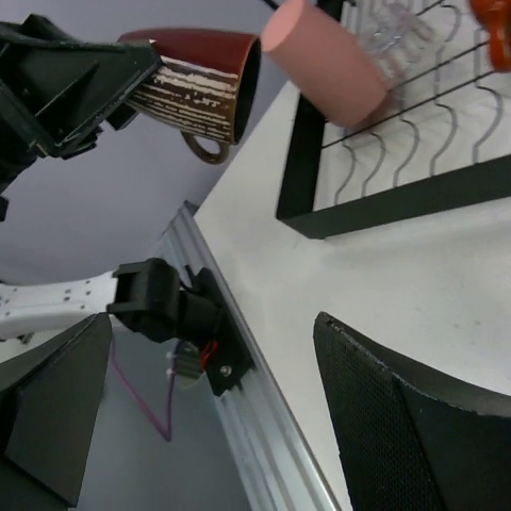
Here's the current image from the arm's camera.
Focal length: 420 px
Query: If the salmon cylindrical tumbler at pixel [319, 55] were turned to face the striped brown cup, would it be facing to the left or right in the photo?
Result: left
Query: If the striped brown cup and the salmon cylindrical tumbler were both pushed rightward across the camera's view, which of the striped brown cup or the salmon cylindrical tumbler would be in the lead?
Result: the salmon cylindrical tumbler
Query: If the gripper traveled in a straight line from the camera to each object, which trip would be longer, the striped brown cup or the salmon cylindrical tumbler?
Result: the salmon cylindrical tumbler
